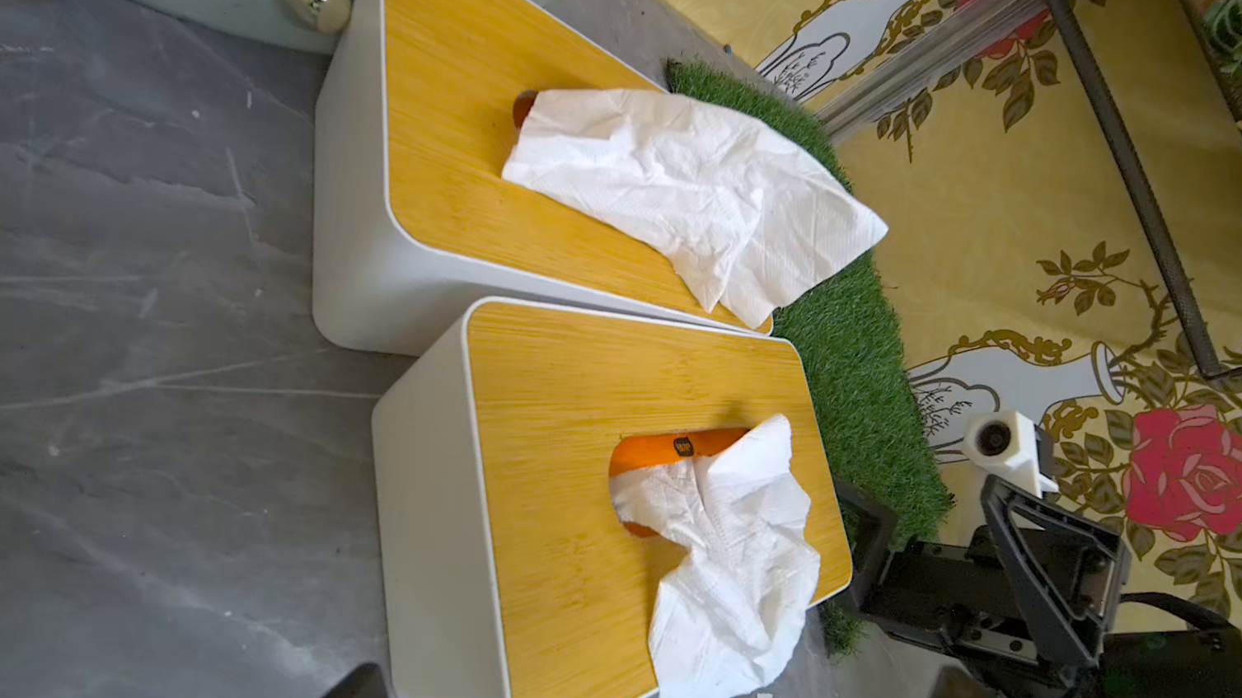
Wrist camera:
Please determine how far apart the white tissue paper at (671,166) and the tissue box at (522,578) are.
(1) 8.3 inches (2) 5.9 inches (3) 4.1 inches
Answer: 2
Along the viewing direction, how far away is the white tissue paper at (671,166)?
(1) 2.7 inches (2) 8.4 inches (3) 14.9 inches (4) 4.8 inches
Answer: 2
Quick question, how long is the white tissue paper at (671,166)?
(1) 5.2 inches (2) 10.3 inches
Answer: 1
